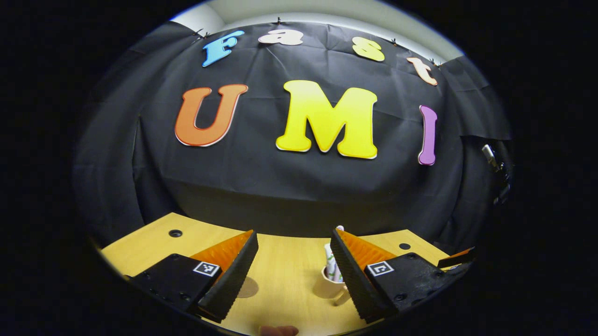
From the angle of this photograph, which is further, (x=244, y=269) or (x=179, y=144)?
(x=179, y=144)

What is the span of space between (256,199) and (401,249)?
629mm

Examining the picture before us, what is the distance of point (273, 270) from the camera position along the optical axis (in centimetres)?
31.7

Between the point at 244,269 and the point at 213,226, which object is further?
the point at 213,226

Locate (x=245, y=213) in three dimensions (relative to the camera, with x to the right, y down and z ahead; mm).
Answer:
(-197, 174, 507)

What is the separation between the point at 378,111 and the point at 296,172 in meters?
0.42

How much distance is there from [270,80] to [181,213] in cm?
75.0

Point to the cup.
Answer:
(327,289)

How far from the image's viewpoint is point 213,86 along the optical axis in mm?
461

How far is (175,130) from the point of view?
0.45 metres

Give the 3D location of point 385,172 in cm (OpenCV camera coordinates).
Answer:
(32.6, 0.6, 49.5)

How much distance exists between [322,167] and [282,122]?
8.80 inches

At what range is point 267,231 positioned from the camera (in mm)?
530

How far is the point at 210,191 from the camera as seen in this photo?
47.9 cm

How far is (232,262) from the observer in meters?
0.08

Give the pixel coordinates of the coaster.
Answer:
[248, 287]

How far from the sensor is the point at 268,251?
0.40 meters

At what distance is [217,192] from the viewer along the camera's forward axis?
0.48m
